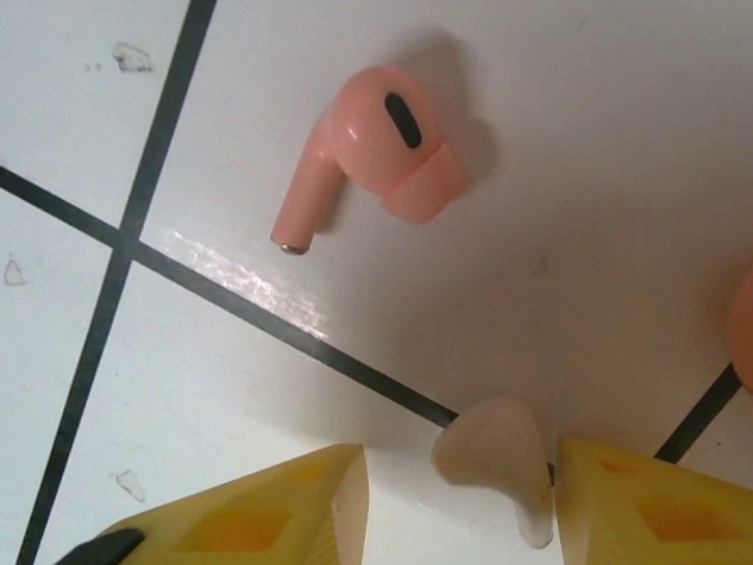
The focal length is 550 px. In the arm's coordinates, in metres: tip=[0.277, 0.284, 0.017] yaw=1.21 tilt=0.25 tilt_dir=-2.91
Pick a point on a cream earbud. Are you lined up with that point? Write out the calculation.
Cream earbud: at (492, 463)
Where the gripper would land: (459, 465)
Error right in the image ≈ 0.006 m
Error up in the image ≈ 0.001 m
Image right, in the arm's axes = (cos(yaw), sin(yaw)) = (cos(1.21), sin(1.21)) = (0.353, 0.936)
Image up, in the arm's axes = (-sin(yaw), cos(yaw)) = (-0.936, 0.353)
Move = error right · image right + error up · image up = 0.006 · (0.353, 0.936) + 0.001 · (-0.936, 0.353) = (0.001, 0.006) m
New position = tip + move = (0.277, 0.284) + (0.001, 0.006) = (0.278, 0.290) m
Distance to move = √(0.001² + 0.006²) = 0.006 m
Lined up (within 0.02 m)? 0.006 < 0.02, so yes
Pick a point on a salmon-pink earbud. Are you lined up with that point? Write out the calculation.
Salmon-pink earbud: at (370, 155)
Where the gripper would land: (459, 465)
Error right in the image ≈ -0.009 m
Error up in the image ≈ 0.053 m
Image right, in the arm's axes = (cos(yaw), sin(yaw)) = (cos(1.21), sin(1.21)) = (0.353, 0.936)
Image up, in the arm's axes = (-sin(yaw), cos(yaw)) = (-0.936, 0.353)
Move = error right · image right + error up · image up = -0.009 · (0.353, 0.936) + 0.053 · (-0.936, 0.353) = (-0.053, 0.010) m
New position = tip + move = (0.277, 0.284) + (-0.053, 0.010) = (0.224, 0.294) m
Distance to move = √((-0.053)² + 0.010²) = 0.054 m
Lined up (within 0.02 m)? 0.054 ≥ 0.02, so no
